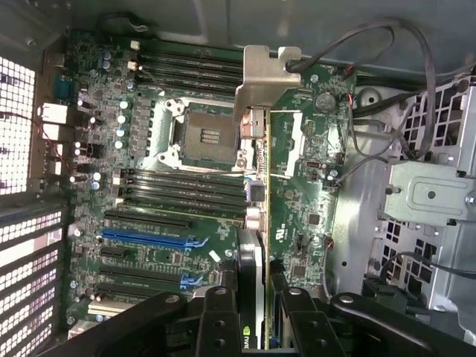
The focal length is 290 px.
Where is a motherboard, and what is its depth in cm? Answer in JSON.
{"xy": [169, 182], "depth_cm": 31.0}
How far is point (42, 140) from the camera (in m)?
0.285
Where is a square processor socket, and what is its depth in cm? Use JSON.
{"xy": [210, 137], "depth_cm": 30.6}
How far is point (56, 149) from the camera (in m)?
0.273
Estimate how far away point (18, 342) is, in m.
0.261
